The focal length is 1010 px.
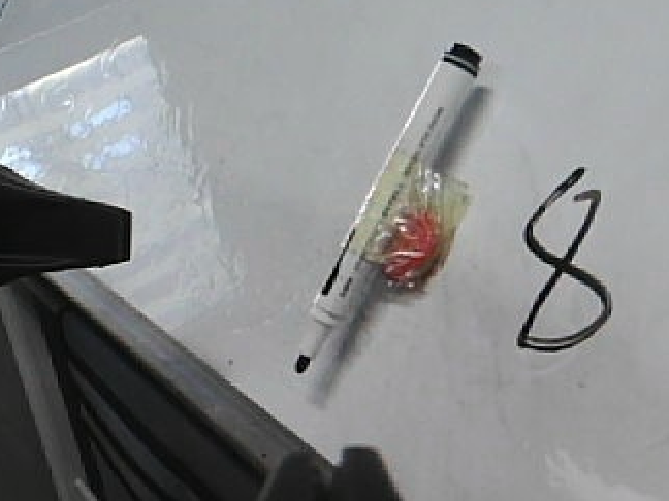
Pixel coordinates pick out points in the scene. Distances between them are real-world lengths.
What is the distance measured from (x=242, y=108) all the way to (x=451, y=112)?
0.171m

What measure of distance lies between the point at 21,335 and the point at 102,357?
0.251 m

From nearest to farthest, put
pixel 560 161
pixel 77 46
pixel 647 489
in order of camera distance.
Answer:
pixel 647 489
pixel 560 161
pixel 77 46

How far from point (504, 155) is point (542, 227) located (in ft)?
0.127

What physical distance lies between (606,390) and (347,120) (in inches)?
7.86

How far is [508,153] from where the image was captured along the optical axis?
1.219 ft

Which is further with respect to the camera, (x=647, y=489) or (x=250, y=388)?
(x=250, y=388)

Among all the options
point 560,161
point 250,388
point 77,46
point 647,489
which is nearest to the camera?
point 647,489

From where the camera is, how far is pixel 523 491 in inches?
12.49

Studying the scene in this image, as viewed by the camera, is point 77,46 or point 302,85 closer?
point 302,85

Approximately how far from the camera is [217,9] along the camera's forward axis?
0.601m

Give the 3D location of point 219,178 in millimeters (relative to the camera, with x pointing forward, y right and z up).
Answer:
(539, -61, 39)

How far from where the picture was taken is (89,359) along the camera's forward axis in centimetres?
63.2

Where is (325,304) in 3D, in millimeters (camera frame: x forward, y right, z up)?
(413, -4, -22)

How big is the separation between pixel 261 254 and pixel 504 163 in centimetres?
15.1

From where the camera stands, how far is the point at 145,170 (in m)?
0.617

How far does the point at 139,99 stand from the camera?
0.651m

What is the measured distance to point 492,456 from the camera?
1.087 feet

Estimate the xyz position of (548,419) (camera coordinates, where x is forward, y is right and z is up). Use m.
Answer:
(0.319, 0.067, -0.053)

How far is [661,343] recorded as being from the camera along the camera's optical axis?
0.969 feet

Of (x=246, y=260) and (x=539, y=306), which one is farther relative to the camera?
(x=246, y=260)

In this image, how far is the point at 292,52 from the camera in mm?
520

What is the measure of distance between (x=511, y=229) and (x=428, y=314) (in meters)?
0.046
